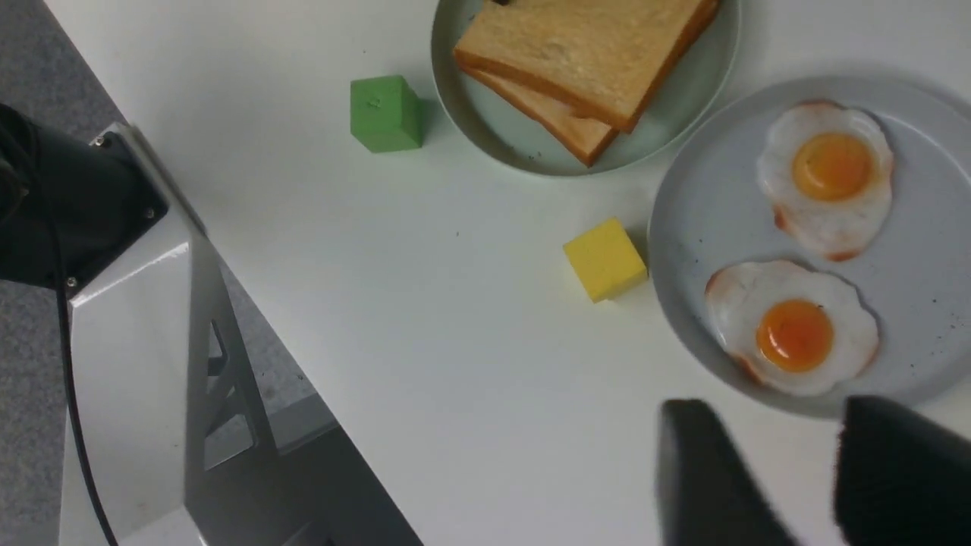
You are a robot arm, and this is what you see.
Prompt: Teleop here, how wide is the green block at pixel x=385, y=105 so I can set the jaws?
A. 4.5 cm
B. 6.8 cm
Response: A

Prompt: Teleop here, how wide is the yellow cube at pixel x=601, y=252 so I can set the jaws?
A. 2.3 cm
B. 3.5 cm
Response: B

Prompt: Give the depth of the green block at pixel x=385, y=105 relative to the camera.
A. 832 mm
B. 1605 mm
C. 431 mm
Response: C

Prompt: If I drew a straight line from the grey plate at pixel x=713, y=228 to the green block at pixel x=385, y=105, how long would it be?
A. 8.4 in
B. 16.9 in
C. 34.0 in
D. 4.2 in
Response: A

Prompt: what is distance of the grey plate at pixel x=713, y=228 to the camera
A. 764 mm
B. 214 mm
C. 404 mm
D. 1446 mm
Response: C

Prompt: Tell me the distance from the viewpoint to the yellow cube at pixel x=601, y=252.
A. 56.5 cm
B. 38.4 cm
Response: B

